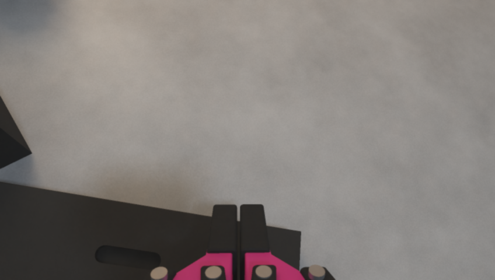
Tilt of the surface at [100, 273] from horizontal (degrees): 0
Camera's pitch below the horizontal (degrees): 63
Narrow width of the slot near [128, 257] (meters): 0.007
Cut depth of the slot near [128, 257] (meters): 0.004
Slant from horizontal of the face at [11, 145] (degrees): 90
